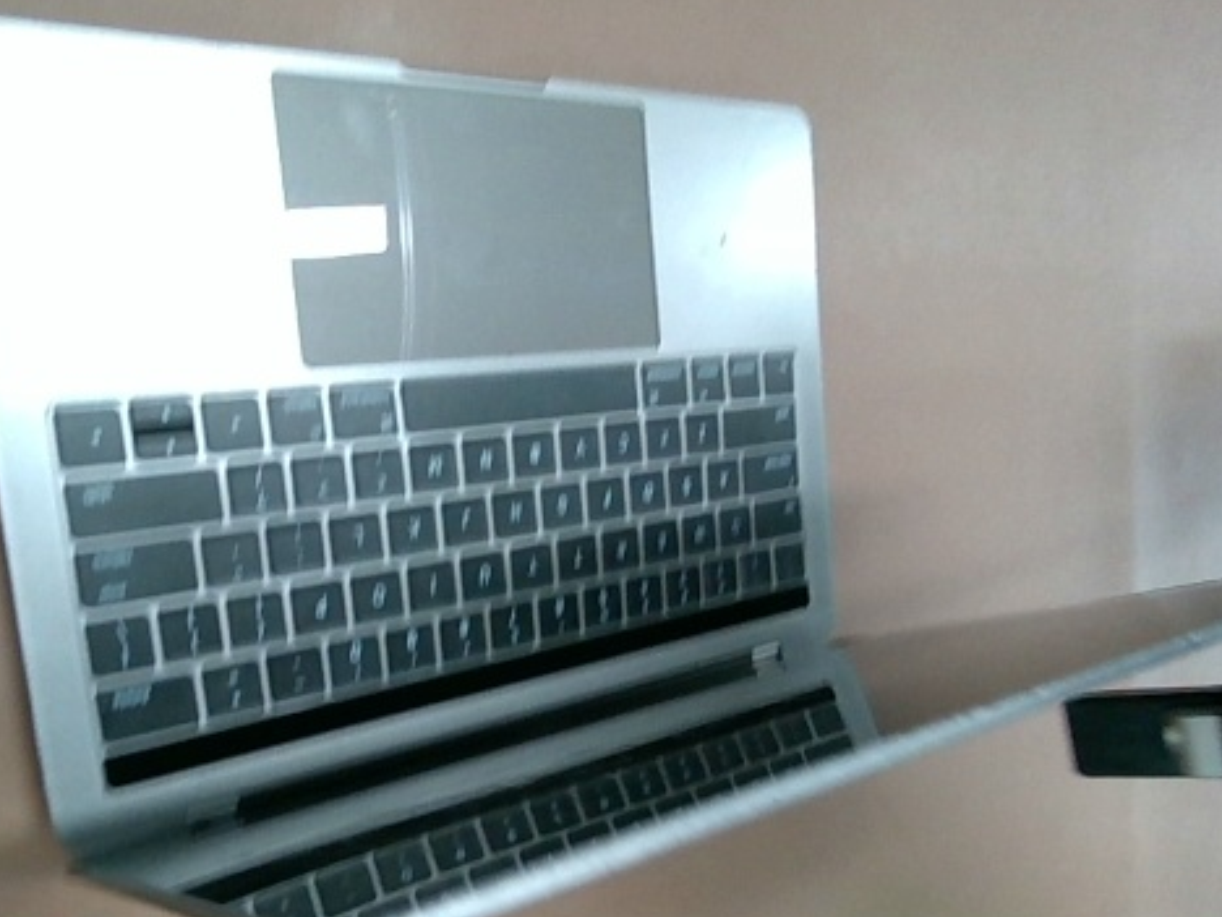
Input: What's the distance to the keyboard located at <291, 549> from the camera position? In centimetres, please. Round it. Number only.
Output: 29
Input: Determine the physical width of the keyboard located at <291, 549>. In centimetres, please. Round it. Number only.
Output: 10
